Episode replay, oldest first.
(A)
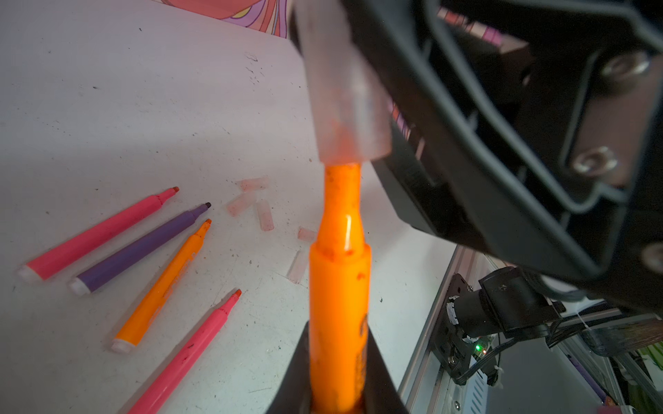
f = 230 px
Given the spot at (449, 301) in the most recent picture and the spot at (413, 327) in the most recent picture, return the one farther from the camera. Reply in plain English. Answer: Looks like the spot at (449, 301) in the most recent picture.
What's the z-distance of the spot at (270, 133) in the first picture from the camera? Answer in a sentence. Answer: It's 15.9 inches away.
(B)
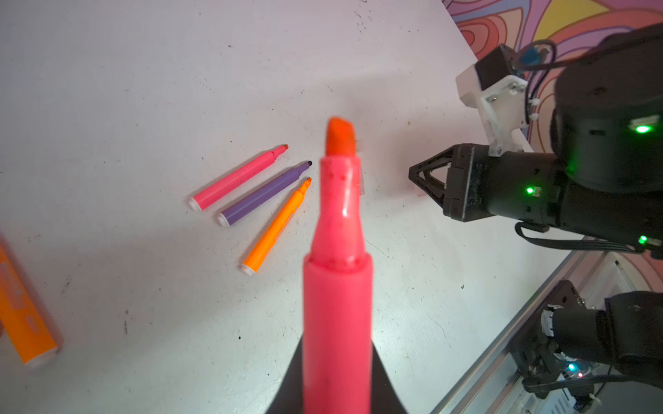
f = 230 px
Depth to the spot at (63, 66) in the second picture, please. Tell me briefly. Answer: Estimated at 9.1 inches.
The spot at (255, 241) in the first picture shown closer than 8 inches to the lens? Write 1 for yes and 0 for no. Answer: 0
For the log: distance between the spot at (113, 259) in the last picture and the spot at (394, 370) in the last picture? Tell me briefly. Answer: Roughly 11.5 inches.
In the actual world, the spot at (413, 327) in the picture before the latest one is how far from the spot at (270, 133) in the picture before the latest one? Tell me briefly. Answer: Roughly 14.7 inches.
